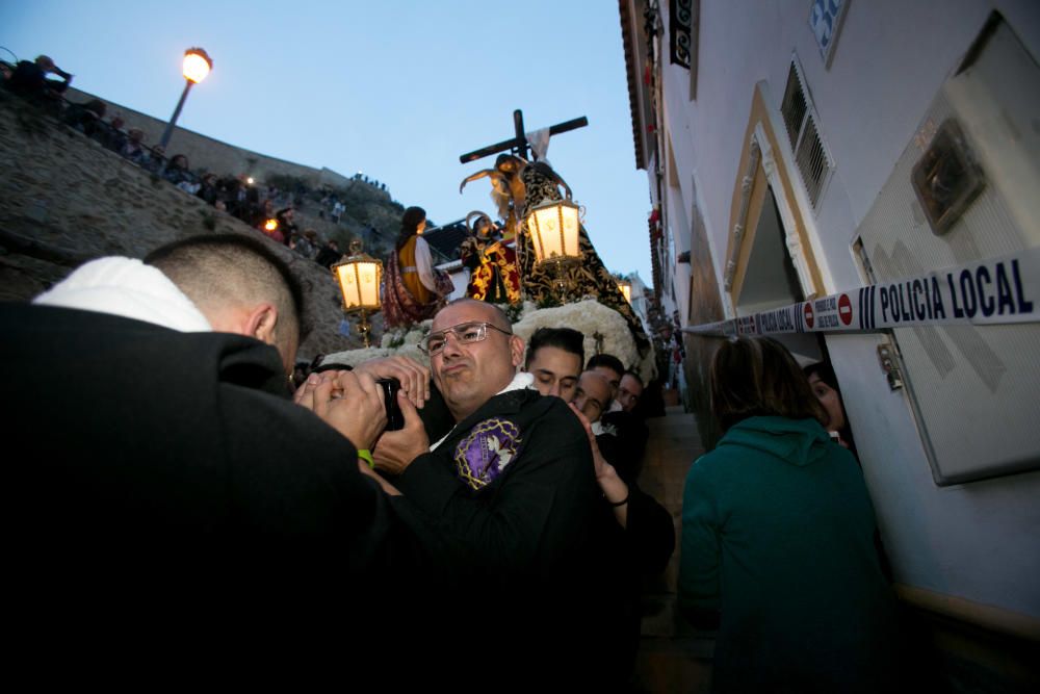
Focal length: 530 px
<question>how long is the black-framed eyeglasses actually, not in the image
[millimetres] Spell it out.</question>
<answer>One hundred forty millimetres.</answer>
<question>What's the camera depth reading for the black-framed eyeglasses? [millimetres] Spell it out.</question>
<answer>Seven hundred ninety millimetres.</answer>
